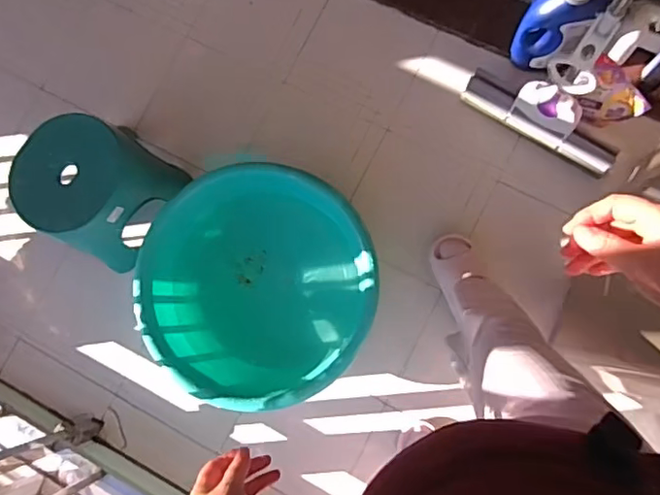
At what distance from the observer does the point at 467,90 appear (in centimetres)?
140.5

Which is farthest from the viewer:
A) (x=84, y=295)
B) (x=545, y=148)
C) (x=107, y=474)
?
(x=84, y=295)

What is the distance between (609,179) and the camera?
4.491ft

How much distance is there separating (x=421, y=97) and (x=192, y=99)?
0.603 meters

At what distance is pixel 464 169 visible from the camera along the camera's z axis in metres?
1.437

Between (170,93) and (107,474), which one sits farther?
(170,93)

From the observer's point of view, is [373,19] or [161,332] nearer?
[161,332]

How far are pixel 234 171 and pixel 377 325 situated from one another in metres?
0.518

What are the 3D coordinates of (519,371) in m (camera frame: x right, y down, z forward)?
(0.238, 0.155, 0.724)

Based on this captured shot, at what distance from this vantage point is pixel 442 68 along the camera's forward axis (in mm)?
1432

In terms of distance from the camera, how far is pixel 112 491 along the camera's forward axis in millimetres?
1246

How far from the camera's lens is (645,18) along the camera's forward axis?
120.4cm

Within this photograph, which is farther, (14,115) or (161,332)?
(14,115)

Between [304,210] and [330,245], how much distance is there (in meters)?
0.106

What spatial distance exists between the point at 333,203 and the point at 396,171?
238 millimetres

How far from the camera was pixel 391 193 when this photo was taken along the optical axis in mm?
1469

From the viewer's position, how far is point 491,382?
29.90 inches

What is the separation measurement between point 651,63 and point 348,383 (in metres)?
1.025

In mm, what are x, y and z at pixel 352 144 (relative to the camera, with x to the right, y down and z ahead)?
(58, -264, 1475)

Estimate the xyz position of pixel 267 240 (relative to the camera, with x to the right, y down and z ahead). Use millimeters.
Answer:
(-156, -18, 1439)

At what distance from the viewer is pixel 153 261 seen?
132.3 centimetres

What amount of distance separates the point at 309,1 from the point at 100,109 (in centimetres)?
63.9

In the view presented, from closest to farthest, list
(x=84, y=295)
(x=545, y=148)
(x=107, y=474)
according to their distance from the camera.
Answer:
(x=107, y=474) < (x=545, y=148) < (x=84, y=295)
